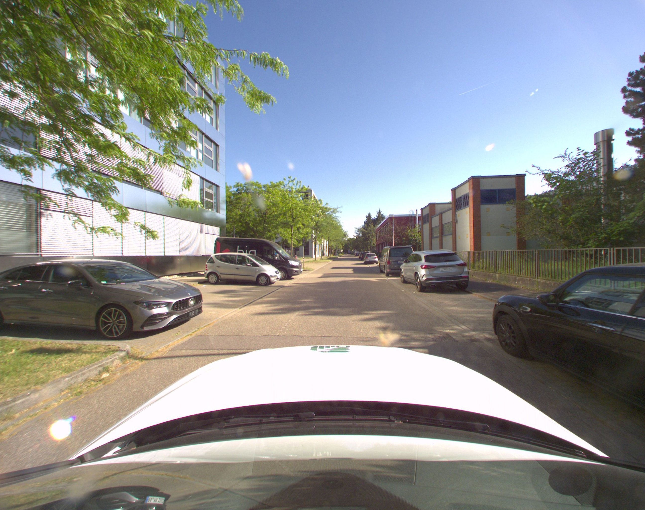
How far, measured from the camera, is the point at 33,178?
237 inches

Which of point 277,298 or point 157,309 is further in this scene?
point 277,298

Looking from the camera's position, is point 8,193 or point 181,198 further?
point 8,193

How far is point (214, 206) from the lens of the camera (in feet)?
63.6

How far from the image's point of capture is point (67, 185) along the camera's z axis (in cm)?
508

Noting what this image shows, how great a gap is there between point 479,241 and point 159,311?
57.1 feet

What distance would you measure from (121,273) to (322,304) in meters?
5.36

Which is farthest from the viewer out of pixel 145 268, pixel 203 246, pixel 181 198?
pixel 203 246

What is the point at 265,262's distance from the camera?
12771 millimetres

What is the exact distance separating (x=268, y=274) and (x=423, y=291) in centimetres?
712

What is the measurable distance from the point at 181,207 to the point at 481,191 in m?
17.3

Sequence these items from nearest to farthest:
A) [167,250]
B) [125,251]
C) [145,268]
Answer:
[145,268]
[125,251]
[167,250]

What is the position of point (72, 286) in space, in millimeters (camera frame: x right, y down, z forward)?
(-5049, 635, 4792)

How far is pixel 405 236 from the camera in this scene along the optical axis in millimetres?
46829

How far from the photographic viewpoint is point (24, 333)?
4651 mm

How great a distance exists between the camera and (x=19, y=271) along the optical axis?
197 inches

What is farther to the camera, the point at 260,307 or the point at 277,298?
the point at 277,298

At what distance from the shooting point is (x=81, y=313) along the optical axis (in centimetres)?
456

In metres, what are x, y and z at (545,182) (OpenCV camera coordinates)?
(10.44, -3.32, 11.51)

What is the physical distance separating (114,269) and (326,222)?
1218 inches

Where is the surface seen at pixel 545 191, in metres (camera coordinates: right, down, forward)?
(10.56, -2.96, 11.65)

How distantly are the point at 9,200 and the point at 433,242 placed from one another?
26.2m

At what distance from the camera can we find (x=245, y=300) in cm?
819
